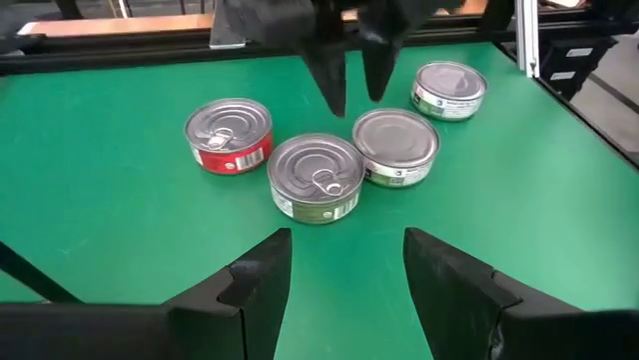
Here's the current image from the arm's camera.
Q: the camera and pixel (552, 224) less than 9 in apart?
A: Nope.
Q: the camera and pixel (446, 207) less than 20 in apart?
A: Yep.
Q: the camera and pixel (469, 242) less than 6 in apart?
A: Nope.
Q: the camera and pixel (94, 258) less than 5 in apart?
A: Nope.
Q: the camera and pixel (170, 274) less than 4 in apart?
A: Nope.
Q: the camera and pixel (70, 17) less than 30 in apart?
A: Nope.
